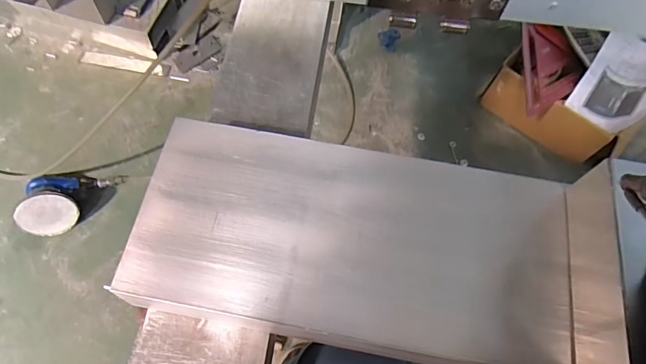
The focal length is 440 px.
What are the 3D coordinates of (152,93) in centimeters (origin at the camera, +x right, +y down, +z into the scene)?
(-42.7, -22.0, 108.8)

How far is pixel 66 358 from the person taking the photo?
796 millimetres

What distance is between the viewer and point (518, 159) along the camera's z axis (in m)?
1.07

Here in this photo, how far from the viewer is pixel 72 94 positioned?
3.548ft

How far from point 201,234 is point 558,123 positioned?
3.108 feet

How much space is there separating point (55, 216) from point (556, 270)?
90.8 cm

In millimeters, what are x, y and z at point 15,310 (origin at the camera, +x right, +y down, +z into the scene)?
(-602, 253, 829)

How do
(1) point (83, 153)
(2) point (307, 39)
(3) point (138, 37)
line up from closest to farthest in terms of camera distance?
(2) point (307, 39), (1) point (83, 153), (3) point (138, 37)

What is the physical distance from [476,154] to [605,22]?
58.2 centimetres

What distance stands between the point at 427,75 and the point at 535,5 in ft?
2.26

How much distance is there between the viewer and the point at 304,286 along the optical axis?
1.018 feet

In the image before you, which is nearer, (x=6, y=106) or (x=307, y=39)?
(x=307, y=39)

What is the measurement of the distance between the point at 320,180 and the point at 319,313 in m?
0.10

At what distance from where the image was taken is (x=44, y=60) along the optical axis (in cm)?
112.8

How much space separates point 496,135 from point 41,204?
3.352 ft

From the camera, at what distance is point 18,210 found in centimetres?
84.2

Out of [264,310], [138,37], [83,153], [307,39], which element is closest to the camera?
[264,310]

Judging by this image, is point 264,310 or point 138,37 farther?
point 138,37

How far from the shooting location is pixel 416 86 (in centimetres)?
116.1

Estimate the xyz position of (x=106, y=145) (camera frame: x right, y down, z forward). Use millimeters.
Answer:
(-511, -85, 1017)

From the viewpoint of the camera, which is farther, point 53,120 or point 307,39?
point 53,120

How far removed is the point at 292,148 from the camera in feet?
1.18

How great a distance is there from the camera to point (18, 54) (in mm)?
1135
